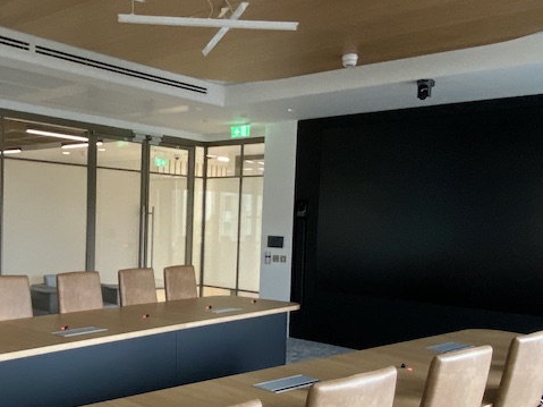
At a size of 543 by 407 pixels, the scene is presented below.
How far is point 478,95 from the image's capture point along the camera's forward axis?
748 centimetres

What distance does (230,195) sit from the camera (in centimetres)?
1079

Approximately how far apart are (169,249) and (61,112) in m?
3.14

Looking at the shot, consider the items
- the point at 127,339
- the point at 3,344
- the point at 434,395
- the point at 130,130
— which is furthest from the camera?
the point at 130,130

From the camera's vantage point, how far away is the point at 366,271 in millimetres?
8484

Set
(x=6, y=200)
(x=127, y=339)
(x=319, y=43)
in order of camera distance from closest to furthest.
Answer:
(x=127, y=339), (x=319, y=43), (x=6, y=200)

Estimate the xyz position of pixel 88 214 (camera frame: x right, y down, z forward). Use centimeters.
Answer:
(-277, 17, 918)

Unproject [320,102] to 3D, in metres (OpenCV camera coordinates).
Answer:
(0.55, -1.21, 7.92)

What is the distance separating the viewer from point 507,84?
6.87 meters

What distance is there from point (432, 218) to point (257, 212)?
3259 millimetres

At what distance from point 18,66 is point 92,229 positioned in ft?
12.4

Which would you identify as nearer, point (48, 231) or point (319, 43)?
point (319, 43)

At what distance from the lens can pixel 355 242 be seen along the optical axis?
8.61 m

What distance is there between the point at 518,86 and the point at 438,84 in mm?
820

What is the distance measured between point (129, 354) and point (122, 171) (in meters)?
5.86

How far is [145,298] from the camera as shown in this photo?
5643 millimetres

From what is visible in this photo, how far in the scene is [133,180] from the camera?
10.0 metres

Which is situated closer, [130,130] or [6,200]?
[6,200]

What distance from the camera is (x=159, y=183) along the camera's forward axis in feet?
34.4

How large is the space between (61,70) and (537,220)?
526 centimetres

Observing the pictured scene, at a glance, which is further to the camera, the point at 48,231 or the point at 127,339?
the point at 48,231

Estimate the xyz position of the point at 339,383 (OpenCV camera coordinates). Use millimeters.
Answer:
(210, 575, 1999)

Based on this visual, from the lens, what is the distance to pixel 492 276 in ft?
24.7
